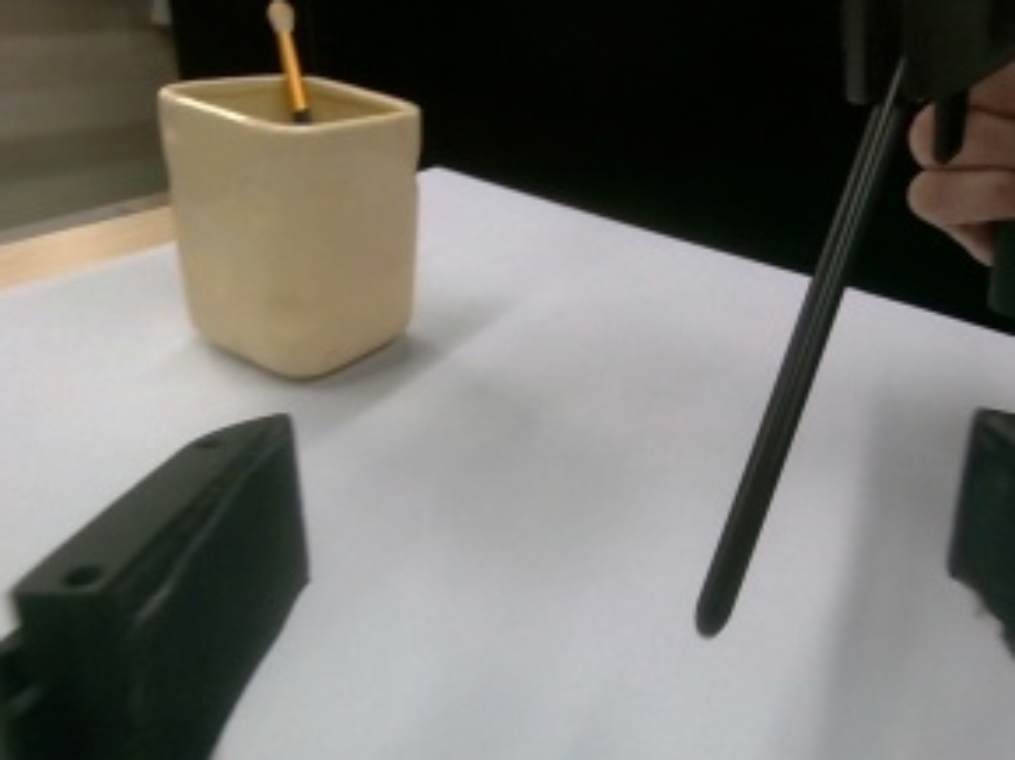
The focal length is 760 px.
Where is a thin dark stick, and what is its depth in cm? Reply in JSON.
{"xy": [880, 134], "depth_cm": 13.4}
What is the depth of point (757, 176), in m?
0.837
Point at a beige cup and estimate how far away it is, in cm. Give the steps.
Pixel: (292, 194)
Endpoints: (176, 227), (414, 227)
Span in pixels = 414 - 176 = 238 px
Real span ≈ 9.6 cm
Distance from the camera = focal length × real span / span in pixels = 760 × 9.6 / 238 = 30.7 cm
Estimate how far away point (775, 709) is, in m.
0.219
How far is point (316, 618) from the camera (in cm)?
22.4
